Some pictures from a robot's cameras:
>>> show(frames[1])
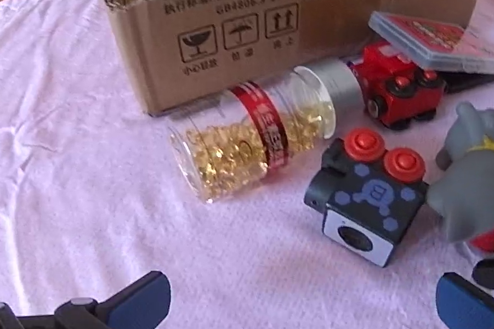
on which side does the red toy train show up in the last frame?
Right
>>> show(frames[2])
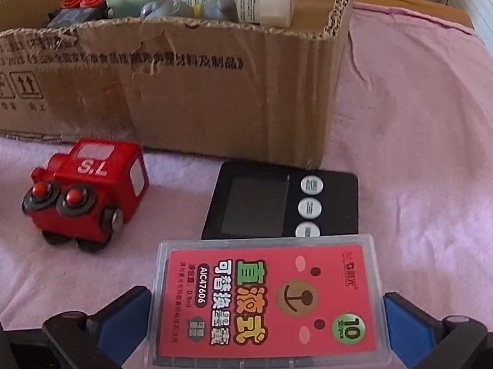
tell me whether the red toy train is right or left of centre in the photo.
Left
